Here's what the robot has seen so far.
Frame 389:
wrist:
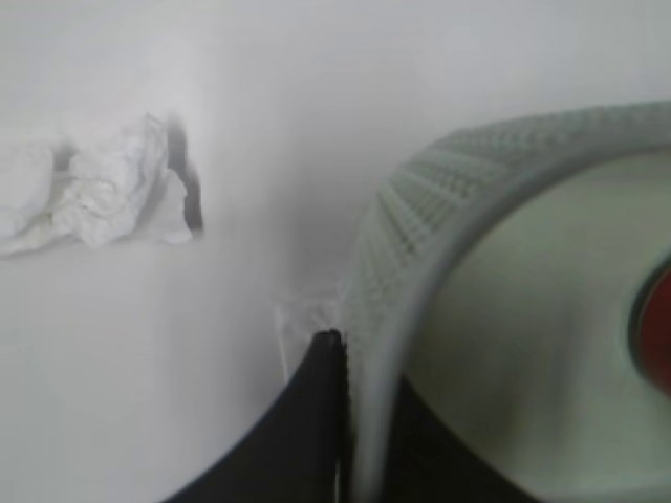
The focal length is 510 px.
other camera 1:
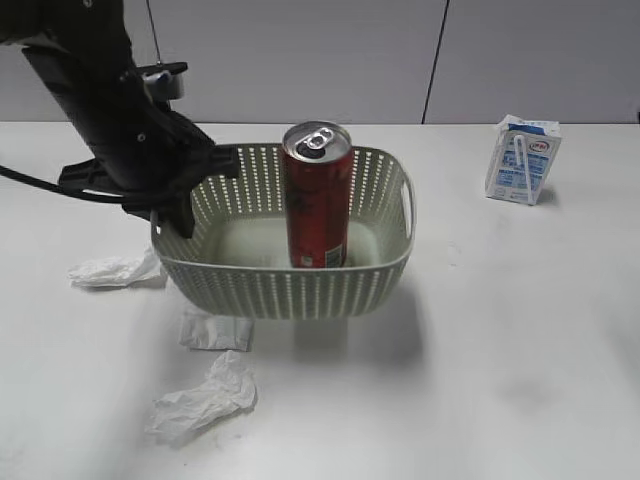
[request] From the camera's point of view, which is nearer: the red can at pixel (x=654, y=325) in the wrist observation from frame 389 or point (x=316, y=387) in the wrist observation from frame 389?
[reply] point (x=316, y=387) in the wrist observation from frame 389
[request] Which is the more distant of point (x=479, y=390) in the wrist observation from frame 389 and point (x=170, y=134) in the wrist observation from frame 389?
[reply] point (x=170, y=134) in the wrist observation from frame 389
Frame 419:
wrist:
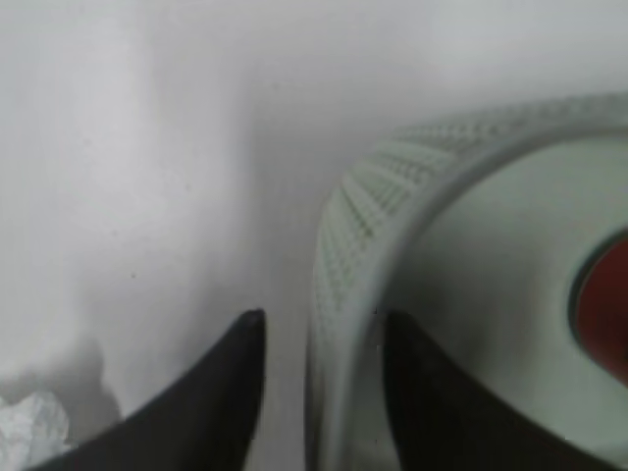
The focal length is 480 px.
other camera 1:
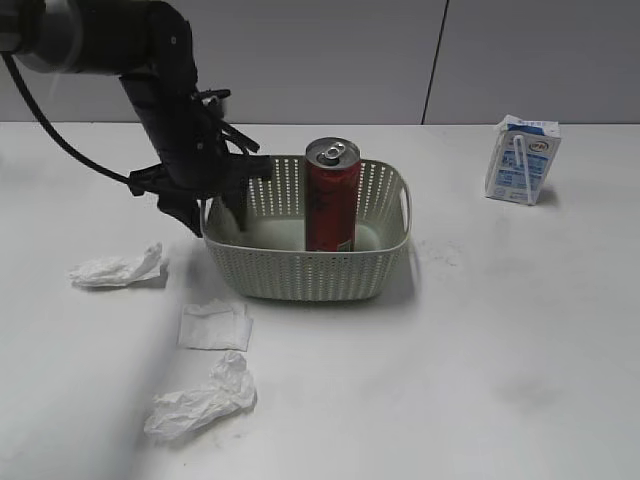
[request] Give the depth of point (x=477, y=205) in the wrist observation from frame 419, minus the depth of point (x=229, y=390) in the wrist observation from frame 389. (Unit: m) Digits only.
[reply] -0.063
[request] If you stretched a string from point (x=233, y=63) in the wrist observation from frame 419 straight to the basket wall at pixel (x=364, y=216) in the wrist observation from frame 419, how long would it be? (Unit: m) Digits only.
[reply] 0.057
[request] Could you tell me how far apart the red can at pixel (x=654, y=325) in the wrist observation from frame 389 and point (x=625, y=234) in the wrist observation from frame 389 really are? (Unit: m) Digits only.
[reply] 0.031
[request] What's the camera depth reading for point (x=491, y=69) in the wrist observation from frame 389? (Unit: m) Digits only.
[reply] 0.203
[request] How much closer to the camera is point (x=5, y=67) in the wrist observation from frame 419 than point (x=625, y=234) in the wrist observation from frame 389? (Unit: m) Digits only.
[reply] 0.038
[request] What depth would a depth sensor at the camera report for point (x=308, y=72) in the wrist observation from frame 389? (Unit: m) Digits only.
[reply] 0.194
